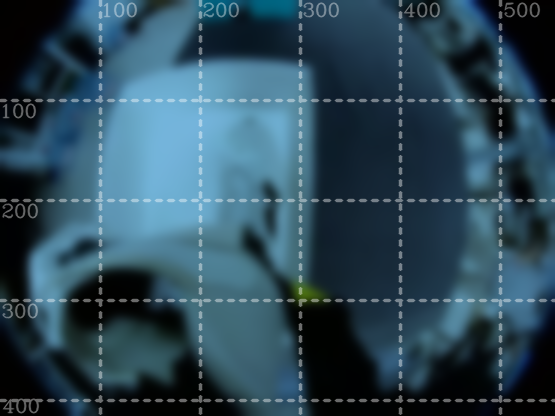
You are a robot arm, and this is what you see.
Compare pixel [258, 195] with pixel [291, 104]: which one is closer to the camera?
Pixel [258, 195].
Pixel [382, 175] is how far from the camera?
About 349 millimetres.
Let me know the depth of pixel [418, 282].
About 371 millimetres.
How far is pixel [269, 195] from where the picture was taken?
About 269 millimetres.
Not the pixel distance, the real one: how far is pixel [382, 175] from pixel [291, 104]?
About 243 millimetres.
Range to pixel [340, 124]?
About 338 millimetres.
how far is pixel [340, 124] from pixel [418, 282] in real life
About 463 millimetres.
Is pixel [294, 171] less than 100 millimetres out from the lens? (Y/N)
N.
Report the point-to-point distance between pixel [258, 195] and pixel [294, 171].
About 91 millimetres.
